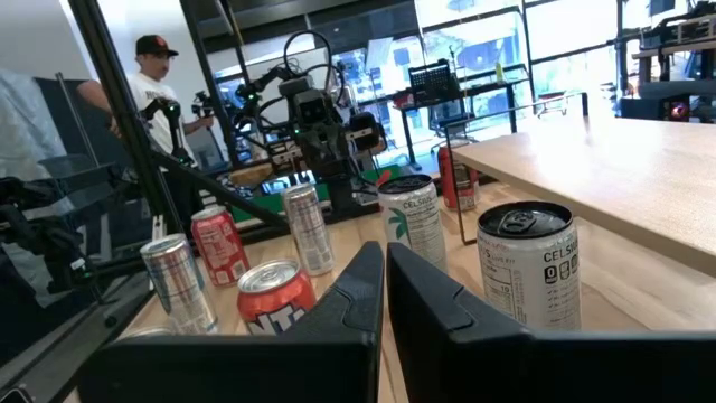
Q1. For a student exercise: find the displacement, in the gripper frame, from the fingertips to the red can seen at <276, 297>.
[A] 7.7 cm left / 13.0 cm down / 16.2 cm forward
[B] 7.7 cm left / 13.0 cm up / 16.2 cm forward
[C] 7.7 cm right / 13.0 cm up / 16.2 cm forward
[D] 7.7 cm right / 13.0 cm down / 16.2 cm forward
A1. A

